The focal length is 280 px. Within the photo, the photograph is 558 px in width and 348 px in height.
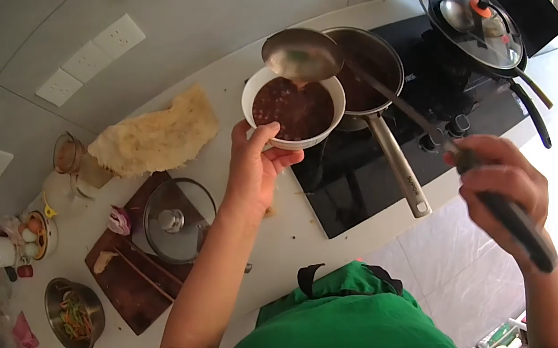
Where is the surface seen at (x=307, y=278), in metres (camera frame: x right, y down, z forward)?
(0.044, 0.164, 0.409)

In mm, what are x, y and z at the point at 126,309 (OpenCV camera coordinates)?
(-396, 334, 559)

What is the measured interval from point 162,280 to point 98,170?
1.107ft

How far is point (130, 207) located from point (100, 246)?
143 mm

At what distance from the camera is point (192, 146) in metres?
0.58

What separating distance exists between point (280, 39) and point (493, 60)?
0.59 metres

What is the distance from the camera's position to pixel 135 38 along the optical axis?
0.46 meters

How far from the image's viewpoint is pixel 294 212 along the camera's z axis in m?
0.59

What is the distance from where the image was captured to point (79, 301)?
0.55 metres

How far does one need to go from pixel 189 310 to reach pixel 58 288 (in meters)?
0.60

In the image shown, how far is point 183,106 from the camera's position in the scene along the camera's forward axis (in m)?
0.63

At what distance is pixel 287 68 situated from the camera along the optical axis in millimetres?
322

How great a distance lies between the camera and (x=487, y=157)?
16.9 cm

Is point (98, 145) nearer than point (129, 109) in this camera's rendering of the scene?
Yes

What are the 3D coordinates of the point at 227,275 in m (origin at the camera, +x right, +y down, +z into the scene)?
(-0.062, 0.119, 0.308)

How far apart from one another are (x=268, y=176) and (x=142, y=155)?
302 mm

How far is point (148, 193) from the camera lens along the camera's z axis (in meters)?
0.61

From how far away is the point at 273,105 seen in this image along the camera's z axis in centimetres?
39.7

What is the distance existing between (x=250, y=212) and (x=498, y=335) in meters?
1.84
